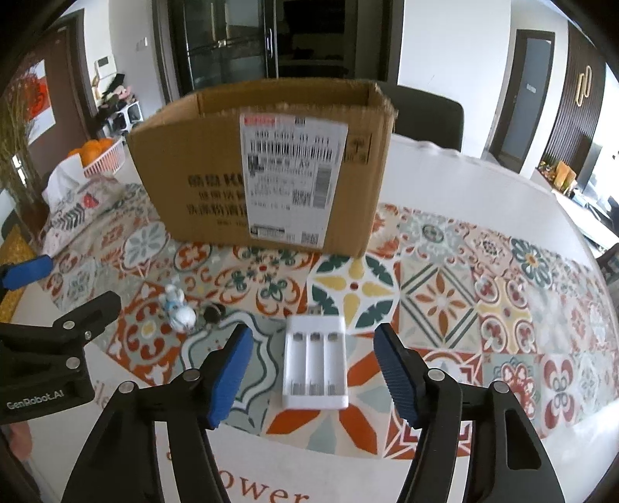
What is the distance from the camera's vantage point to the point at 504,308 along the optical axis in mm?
202

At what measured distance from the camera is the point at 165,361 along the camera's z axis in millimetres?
174

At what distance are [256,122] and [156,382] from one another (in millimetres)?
227

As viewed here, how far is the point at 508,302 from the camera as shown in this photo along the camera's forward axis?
20.7 cm

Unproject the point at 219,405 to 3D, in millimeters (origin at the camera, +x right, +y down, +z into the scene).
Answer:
(-31, 47, 66)

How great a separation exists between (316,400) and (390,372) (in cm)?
8.0

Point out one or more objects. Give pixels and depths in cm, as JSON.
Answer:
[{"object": "box label", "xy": [292, 178], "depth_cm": 17.6}]

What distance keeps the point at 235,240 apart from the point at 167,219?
0.09 m

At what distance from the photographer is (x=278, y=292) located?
0.22 m

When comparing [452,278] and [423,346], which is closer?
[423,346]

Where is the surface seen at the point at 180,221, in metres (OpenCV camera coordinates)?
(-0.147, -0.049, 0.233)

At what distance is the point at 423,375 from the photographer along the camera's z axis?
0.236ft

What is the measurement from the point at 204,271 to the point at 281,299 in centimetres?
9.3

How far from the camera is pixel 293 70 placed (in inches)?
73.98

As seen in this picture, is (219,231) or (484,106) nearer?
(219,231)

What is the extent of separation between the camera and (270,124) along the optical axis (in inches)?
5.51

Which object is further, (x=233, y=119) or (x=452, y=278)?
(x=452, y=278)

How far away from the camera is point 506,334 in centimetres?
18.2
